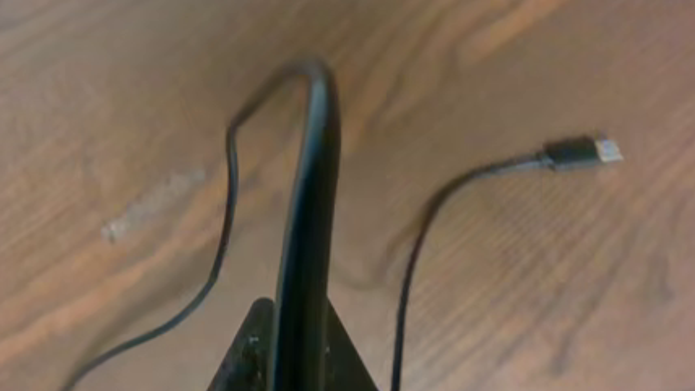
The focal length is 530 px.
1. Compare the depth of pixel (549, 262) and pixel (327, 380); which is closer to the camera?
pixel (327, 380)
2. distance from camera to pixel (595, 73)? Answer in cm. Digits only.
35.9
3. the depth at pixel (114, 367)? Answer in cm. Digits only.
32.7
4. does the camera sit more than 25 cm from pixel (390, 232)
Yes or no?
yes
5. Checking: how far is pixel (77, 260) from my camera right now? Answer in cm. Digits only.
34.2
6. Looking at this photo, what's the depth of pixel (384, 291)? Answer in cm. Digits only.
33.3
